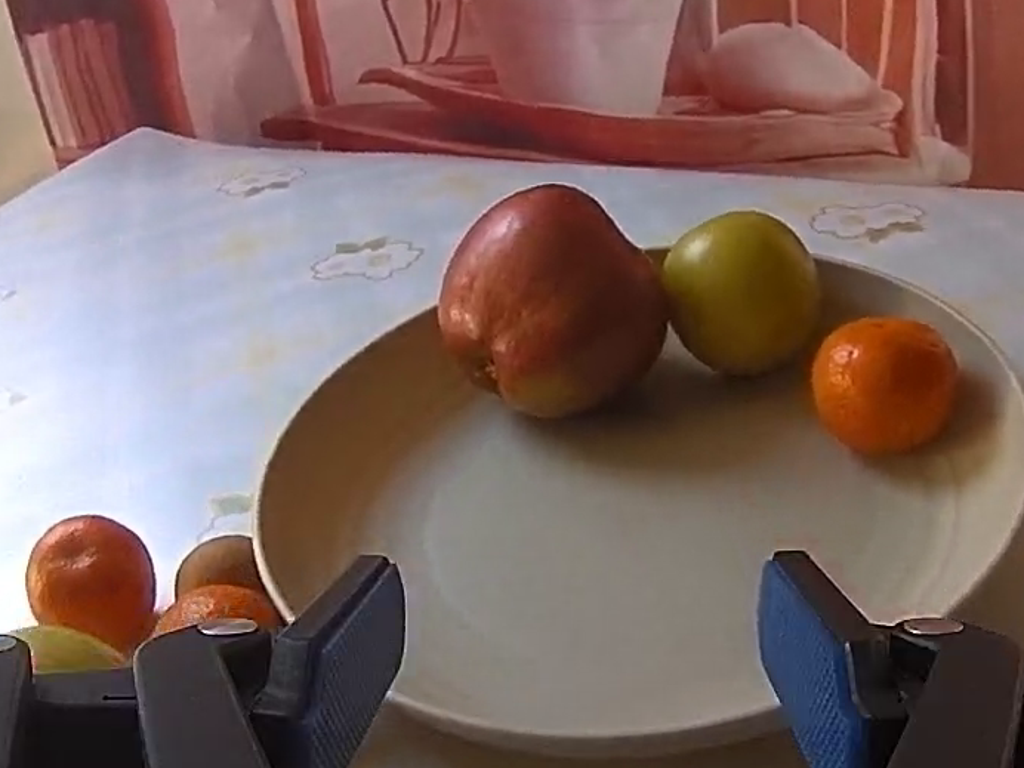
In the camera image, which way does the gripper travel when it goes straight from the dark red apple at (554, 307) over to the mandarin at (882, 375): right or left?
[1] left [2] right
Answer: [2] right
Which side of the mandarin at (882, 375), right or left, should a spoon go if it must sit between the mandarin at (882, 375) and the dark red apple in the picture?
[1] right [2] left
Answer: [2] left
